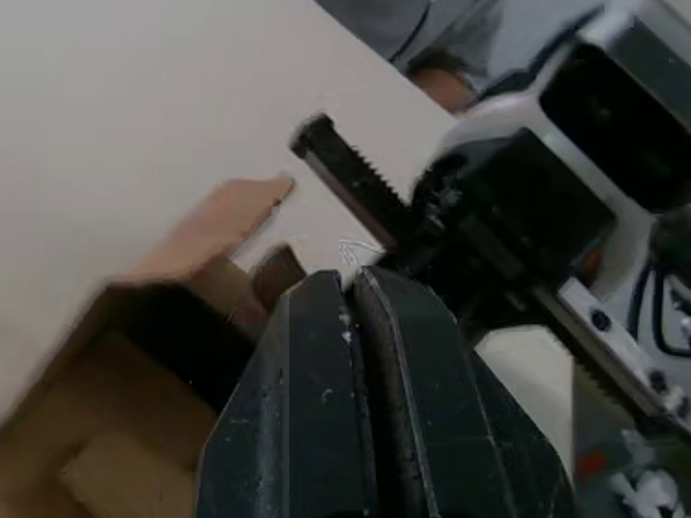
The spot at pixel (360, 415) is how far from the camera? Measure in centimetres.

Roughly 6.6 centimetres

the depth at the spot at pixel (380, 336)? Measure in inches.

Roughly 3.0 inches

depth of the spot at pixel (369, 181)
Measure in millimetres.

Roughly 189 millimetres

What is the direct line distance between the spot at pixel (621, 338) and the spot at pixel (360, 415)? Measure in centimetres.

Roughly 12.8 centimetres

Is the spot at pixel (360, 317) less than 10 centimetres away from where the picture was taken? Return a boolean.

True

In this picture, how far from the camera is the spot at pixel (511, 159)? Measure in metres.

Roughly 0.172 metres

